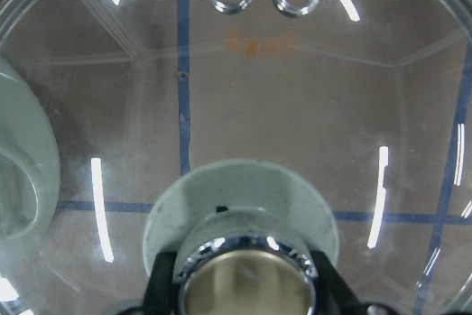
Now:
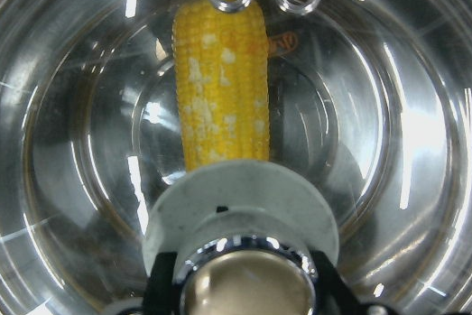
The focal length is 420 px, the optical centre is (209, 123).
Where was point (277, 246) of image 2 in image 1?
moved
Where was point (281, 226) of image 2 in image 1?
moved
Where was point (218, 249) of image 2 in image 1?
moved
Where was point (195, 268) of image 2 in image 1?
moved
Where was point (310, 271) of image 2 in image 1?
moved
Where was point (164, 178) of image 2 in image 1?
out of view
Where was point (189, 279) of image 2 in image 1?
moved
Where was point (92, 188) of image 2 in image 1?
out of view
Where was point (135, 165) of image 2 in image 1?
out of view
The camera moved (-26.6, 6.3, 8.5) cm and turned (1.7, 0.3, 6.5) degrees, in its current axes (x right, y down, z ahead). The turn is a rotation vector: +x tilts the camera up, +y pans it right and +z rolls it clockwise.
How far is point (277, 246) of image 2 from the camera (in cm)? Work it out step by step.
Match in image 1: it moved, so can't triangulate
Depth ≈ 12.7 cm
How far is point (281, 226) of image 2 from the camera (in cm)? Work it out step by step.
Match in image 1: it moved, so can't triangulate
Depth ≈ 13.8 cm
